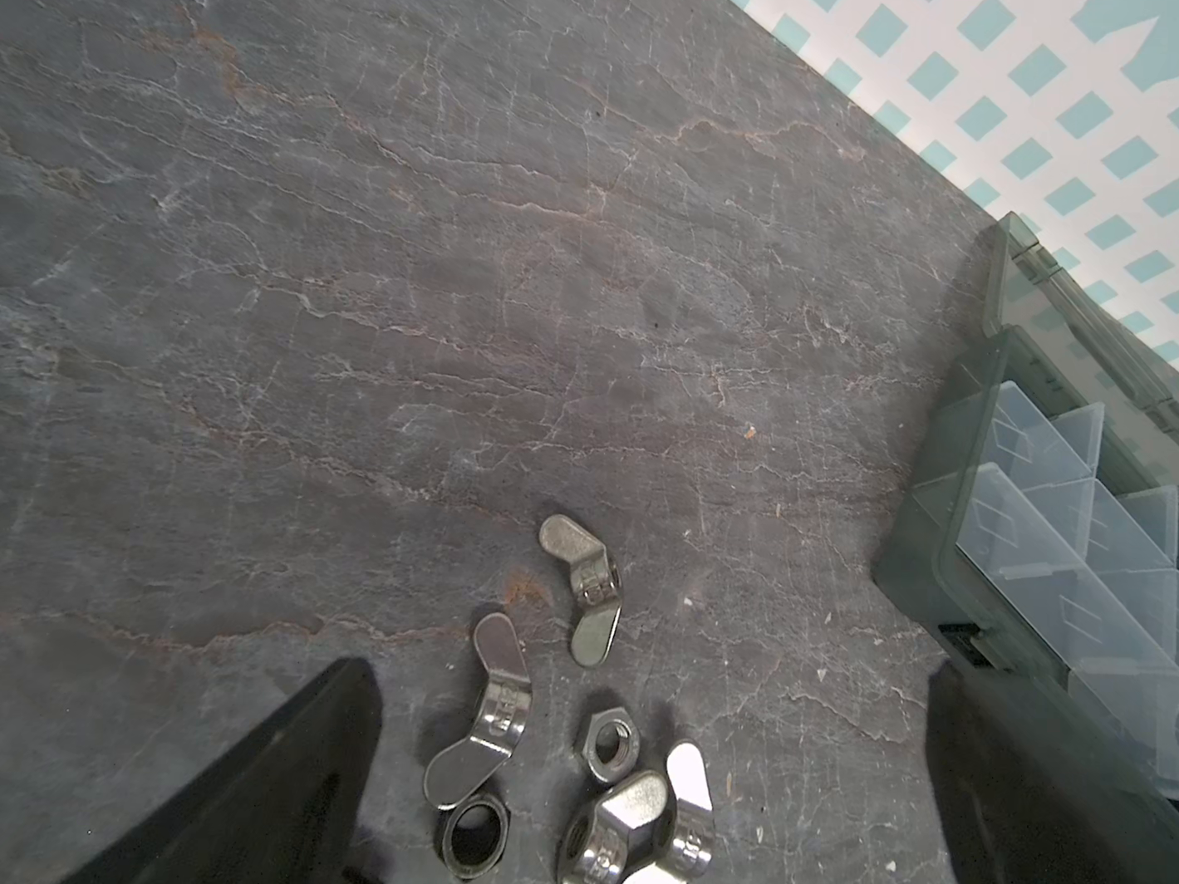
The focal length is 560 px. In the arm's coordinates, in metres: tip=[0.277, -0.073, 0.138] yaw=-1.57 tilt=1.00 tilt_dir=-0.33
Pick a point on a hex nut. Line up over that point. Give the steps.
Hex nut: at (611, 744)
Going straight down, the gripper lands at: (479, 684)
Gap right in the picture ≈ 0.053 m
Gap up in the picture ≈ -0.020 m
Picture right, in the arm's axes = (cos(yaw), sin(yaw)) = (cos(-1.57), sin(-1.57)) = (0.001, -1.000)
Picture up, in the arm's axes = (-sin(yaw), cos(yaw)) = (1.000, 0.001)
Move = gap right × picture right + gap up × picture up = 0.053 × (0.001, -1.000) + (-0.020) × (1.000, 0.001) = (-0.020, -0.053) m
Goal = tip + move = (0.277, -0.073) + (-0.020, -0.053) = (0.257, -0.126) m
Length of the move = √((-0.020)² + (-0.053)²) = 0.057 m
Lined up before moving (within 0.02 m)? 0.057 ≥ 0.02, so no
